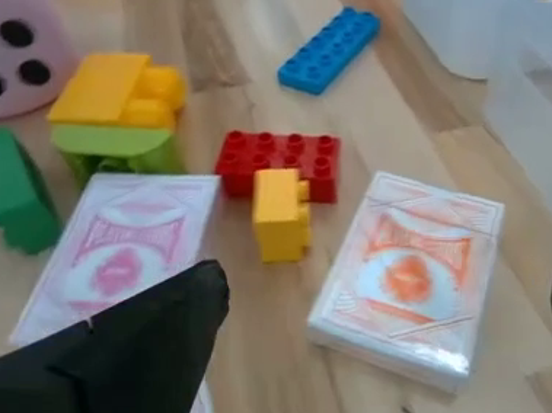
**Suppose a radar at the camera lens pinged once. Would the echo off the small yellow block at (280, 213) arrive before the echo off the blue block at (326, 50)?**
Yes.

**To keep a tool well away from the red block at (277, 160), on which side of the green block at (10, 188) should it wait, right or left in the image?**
Left.

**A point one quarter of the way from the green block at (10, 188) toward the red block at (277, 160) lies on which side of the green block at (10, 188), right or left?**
Right.

